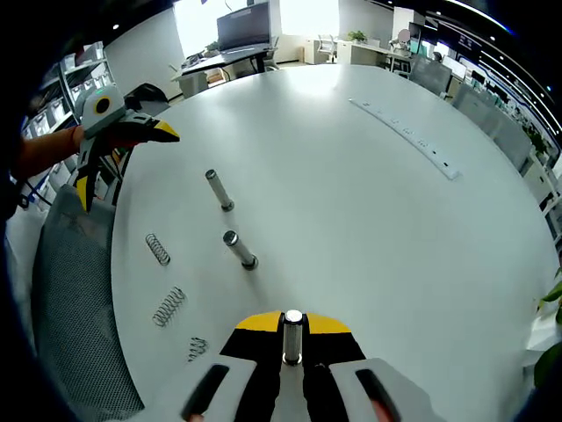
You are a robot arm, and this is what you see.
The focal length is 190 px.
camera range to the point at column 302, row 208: 8in.
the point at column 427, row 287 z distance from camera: 6in.
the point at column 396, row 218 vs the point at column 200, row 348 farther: The point at column 396, row 218.
